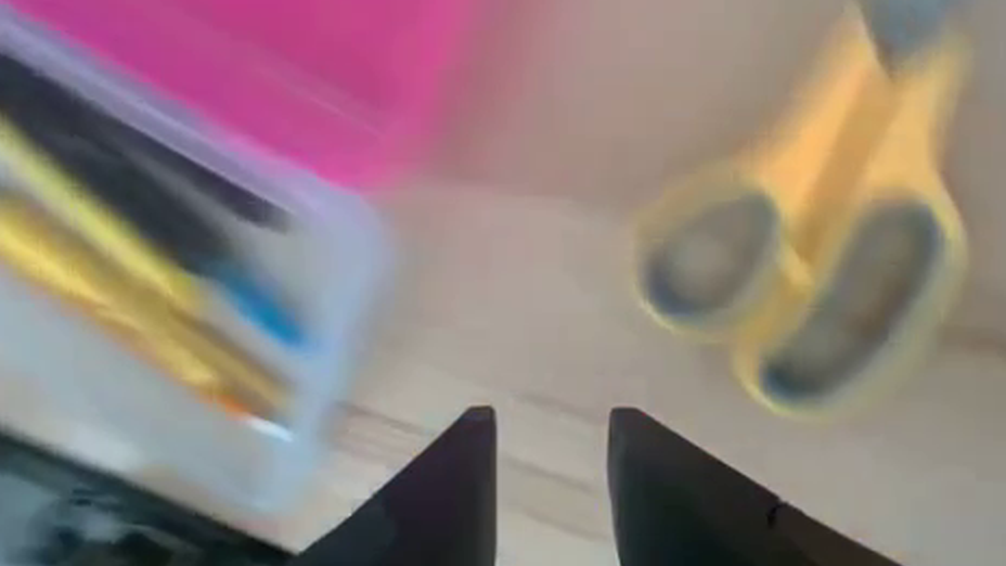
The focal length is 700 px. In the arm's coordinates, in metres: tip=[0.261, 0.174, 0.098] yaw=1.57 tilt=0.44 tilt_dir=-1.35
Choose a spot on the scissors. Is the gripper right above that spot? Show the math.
Scissors: pixel (801, 243)
Where the gripper would land: (684, 229)
Gap right in the image: about 0.030 m
Gap up in the image: about 0.003 m
Image right, in the arm's axes = (cos(yaw), sin(yaw)) = (cos(1.57), sin(1.57)) = (0.001, 1.000)
Image up, in the arm's axes = (-sin(yaw), cos(yaw)) = (-1.000, 0.001)
Move = gap right * image right + gap up * image up = 0.030 * (0.001, 1.000) + 0.003 * (-1.000, 0.001) = (-0.003, 0.030) m
Goal = tip + move = (0.261, 0.174) + (-0.003, 0.030) = (0.258, 0.204) m
Length of the move = sqrt((-0.003)^2 + 0.030^2) = 0.030 m
Lined up (within 0.02 m)? 0.030 >= 0.02, so no
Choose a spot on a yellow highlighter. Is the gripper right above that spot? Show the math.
Yellow highlighter: pixel (5, 222)
Where the gripper would land: (684, 229)
Gap right in the image: about -0.289 m
Gap up in the image: about -0.034 m
Image right, in the arm's axes = (cos(yaw), sin(yaw)) = (cos(1.57), sin(1.57)) = (0.001, 1.000)
Image up, in the arm's axes = (-sin(yaw), cos(yaw)) = (-1.000, 0.001)
Move = gap right * image right + gap up * image up = -0.289 * (0.001, 1.000) + (-0.034) * (-1.000, 0.001) = (0.034, -0.289) m
Goal = tip + move = (0.261, 0.174) + (0.034, -0.289) = (0.295, -0.115) m
Length of the move = sqrt(0.034^2 + (-0.289)^2) = 0.291 m
Lined up (within 0.02 m)? 0.291 >= 0.02, so no
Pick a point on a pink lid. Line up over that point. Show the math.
Pink lid: pixel (289, 24)
Where the gripper would land: (684, 229)
Gap right in the image: about -0.131 m
Gap up in the image: about 0.050 m
Image right, in the arm's axes = (cos(yaw), sin(yaw)) = (cos(1.57), sin(1.57)) = (0.001, 1.000)
Image up, in the arm's axes = (-sin(yaw), cos(yaw)) = (-1.000, 0.001)
Move = gap right * image right + gap up * image up = -0.131 * (0.001, 1.000) + 0.050 * (-1.000, 0.001) = (-0.050, -0.131) m
Goal = tip + move = (0.261, 0.174) + (-0.050, -0.131) = (0.211, 0.043) m
Length of the move = sqrt((-0.050)^2 + (-0.131)^2) = 0.140 m
Lined up before moving (within 0.02 m)? 0.140 >= 0.02, so no
